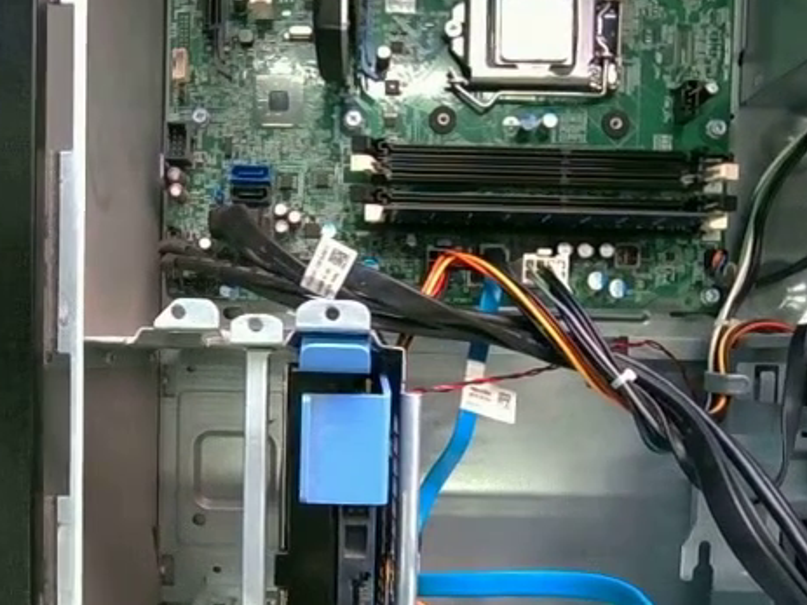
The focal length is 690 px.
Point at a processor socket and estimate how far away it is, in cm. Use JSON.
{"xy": [528, 37], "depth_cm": 29.0}
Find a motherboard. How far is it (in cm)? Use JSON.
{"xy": [516, 112], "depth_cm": 29.6}
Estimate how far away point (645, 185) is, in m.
0.289
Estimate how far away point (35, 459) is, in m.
0.148
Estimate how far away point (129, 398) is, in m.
0.271
